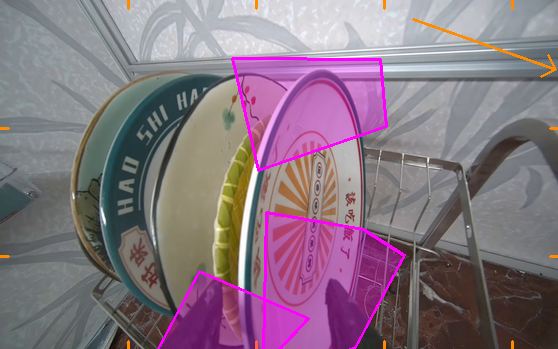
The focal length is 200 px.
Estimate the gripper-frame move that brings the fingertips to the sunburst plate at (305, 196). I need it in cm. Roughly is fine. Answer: 3 cm right, 1 cm up and 6 cm forward, gripper frame.
